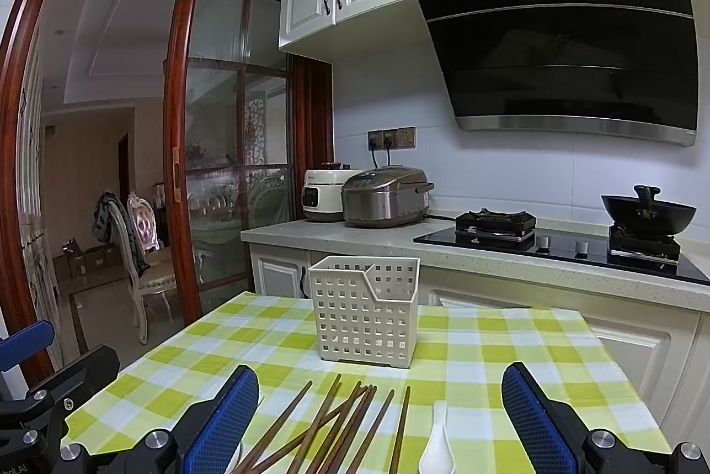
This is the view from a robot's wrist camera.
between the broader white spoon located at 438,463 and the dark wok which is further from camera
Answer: dark wok
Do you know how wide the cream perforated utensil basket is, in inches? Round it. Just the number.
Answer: 6
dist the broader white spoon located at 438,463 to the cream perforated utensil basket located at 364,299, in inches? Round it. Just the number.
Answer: 10
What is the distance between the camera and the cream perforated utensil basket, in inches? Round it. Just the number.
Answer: 18
